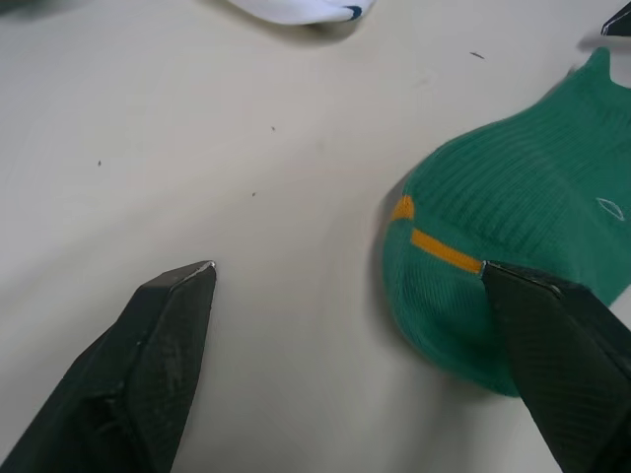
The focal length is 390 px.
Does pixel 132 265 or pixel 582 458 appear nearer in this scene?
pixel 582 458

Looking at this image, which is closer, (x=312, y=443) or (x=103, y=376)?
(x=103, y=376)

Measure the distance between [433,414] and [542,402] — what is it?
3.1 centimetres

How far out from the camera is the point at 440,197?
0.114m

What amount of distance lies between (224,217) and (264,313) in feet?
0.102

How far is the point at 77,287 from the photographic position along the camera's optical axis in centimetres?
9.5

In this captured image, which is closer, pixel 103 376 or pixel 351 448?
pixel 103 376

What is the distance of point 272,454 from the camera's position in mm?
86

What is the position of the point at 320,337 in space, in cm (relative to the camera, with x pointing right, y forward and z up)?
(0.2, 10.1, -2.7)

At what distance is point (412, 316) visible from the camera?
0.340 ft

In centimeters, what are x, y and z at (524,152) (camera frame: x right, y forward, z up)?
(7.3, 13.4, 2.9)

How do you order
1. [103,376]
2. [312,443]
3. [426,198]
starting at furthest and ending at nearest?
[426,198] → [312,443] → [103,376]

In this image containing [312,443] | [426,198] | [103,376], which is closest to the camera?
[103,376]

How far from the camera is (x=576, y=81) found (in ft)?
0.592

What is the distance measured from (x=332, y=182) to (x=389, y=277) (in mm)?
37

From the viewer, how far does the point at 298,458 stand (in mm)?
87

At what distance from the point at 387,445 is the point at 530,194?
0.084 meters

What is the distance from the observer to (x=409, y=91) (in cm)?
16.1

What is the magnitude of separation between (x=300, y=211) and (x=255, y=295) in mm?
30

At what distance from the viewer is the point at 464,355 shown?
3.93 inches

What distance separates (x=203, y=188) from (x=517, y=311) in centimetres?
8.9

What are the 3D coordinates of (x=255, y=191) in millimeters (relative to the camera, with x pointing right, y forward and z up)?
(-18, 119, 13)

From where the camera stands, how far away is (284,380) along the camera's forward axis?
0.309 feet
